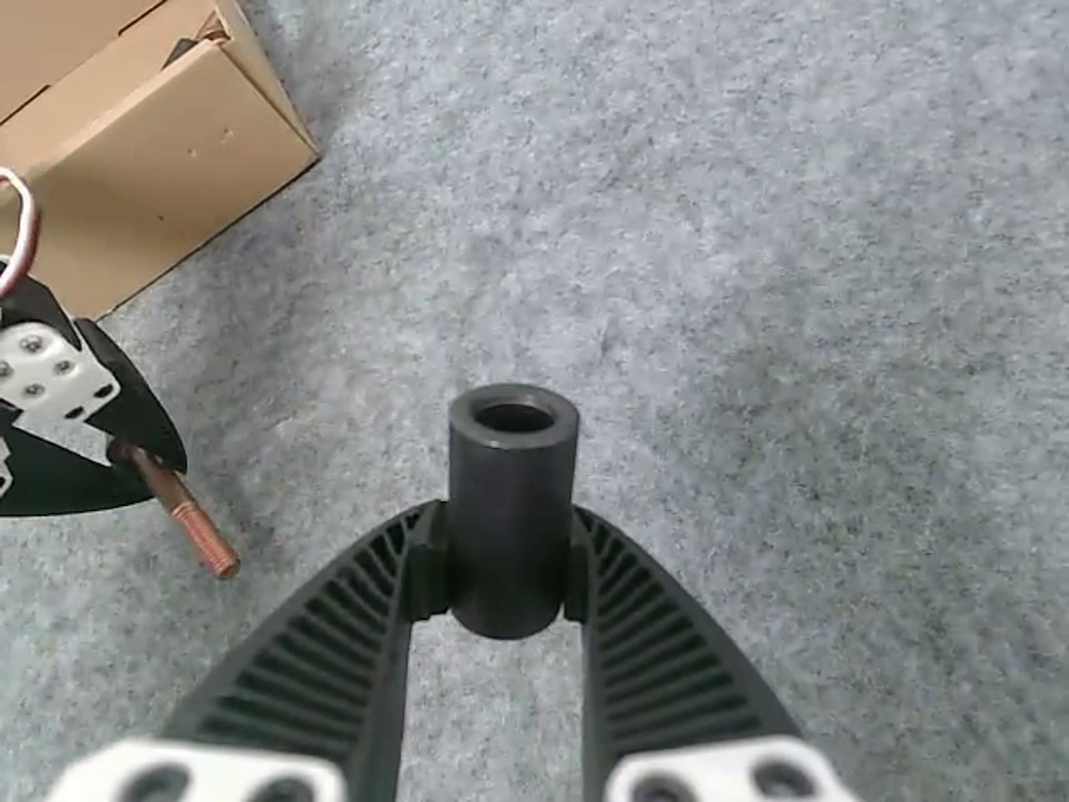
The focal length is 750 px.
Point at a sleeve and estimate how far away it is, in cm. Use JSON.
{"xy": [513, 477], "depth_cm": 11.1}
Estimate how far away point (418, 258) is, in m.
0.30
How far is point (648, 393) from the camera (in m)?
0.25
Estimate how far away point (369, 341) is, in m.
0.29
